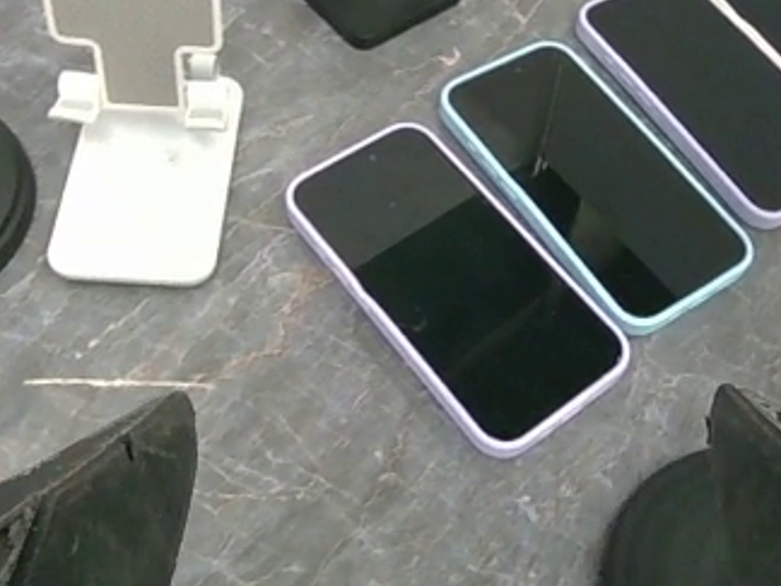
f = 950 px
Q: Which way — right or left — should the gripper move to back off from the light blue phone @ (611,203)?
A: left
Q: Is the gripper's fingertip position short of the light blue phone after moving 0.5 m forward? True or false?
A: false
